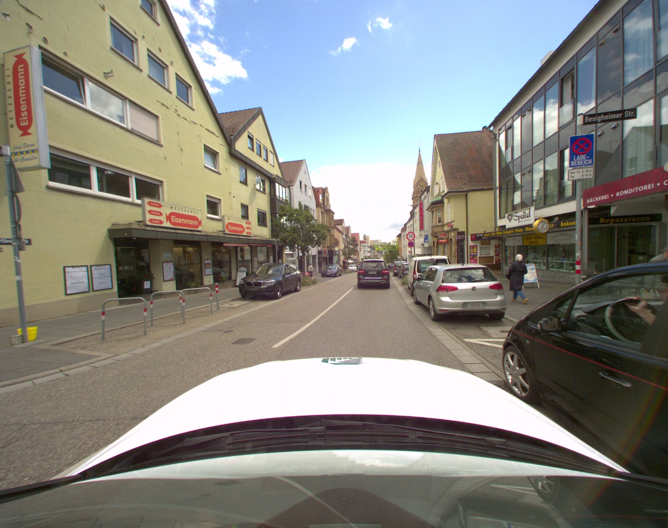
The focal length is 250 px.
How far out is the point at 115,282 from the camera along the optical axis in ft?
30.0

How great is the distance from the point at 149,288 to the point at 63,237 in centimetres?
380

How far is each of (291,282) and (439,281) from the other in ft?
28.5

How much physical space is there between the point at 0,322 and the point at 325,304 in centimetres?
871

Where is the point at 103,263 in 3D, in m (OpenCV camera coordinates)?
(-8.31, 0.05, 8.82)

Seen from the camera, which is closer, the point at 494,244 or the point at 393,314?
the point at 393,314

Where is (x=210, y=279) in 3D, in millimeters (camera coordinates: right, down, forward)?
(-7301, 964, 14267)

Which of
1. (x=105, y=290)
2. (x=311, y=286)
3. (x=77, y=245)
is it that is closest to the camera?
(x=77, y=245)

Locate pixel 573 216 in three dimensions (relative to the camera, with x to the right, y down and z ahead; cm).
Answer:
(1197, -231, 1276)

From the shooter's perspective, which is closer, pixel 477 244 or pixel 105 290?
pixel 105 290

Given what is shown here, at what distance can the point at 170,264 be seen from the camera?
11.5m

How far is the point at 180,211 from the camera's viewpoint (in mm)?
11075

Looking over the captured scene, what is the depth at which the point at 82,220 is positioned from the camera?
822 centimetres

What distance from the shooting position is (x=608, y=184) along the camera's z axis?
9046mm

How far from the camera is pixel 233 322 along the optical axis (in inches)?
277

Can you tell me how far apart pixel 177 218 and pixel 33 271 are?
4689 millimetres

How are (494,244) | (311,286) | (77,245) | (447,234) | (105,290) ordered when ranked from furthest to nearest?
(447,234) > (494,244) > (311,286) > (105,290) > (77,245)

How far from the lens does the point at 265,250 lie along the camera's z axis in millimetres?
21755

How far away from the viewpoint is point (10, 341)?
202 inches

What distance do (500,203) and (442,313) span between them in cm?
1665

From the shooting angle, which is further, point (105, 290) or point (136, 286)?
point (136, 286)

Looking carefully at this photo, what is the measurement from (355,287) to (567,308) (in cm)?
1361

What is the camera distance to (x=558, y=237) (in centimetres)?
1359
